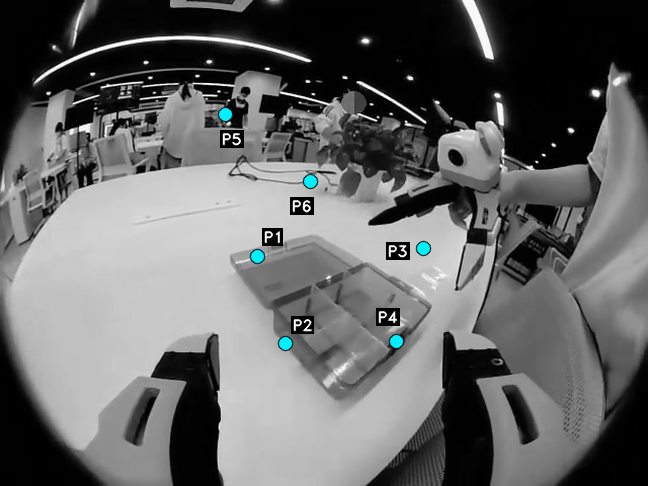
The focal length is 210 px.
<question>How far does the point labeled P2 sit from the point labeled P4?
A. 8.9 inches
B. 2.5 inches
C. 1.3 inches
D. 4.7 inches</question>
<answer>D. 4.7 inches</answer>
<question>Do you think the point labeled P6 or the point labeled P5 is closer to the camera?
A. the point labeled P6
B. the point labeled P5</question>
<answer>A. the point labeled P6</answer>
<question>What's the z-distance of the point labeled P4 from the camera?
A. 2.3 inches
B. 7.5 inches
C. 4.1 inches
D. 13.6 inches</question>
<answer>B. 7.5 inches</answer>
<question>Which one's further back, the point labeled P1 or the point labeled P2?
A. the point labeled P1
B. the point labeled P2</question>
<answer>A. the point labeled P1</answer>
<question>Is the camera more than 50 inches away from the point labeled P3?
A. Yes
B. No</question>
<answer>B. No</answer>
